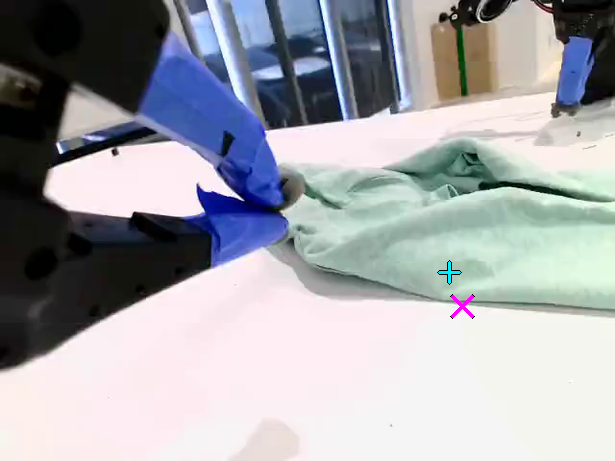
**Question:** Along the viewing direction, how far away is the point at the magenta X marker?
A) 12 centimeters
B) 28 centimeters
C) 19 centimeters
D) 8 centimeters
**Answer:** C) 19 centimeters

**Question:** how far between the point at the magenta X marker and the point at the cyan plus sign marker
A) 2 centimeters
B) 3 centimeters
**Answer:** A) 2 centimeters

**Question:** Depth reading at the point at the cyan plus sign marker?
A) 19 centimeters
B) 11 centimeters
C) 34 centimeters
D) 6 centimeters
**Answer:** A) 19 centimeters

